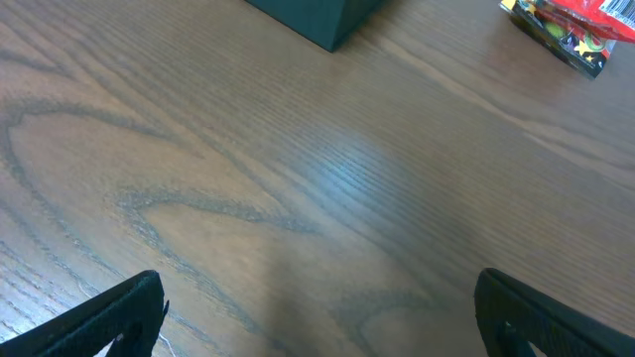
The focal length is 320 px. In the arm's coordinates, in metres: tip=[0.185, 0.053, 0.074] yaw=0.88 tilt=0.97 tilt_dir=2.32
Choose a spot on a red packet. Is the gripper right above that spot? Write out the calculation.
Red packet: pixel (605, 16)
Going straight down, the gripper lands at: (281, 325)
Error right in the image ~ 0.283 m
Error up in the image ~ 0.269 m
Image right, in the arm's axes = (cos(yaw), sin(yaw)) = (cos(0.88), sin(0.88)) = (0.637, 0.771)
Image up, in the arm's axes = (-sin(yaw), cos(yaw)) = (-0.771, 0.637)
Move = error right * image right + error up * image up = 0.283 * (0.637, 0.771) + 0.269 * (-0.771, 0.637) = (-0.027, 0.390) m
Target = tip + move = (0.185, 0.053) + (-0.027, 0.390) = (0.158, 0.443) m
Length of the move = sqrt((-0.027)**2 + 0.390**2) = 0.391 m
Lined up (within 0.02 m)? 0.391 >= 0.02, so no
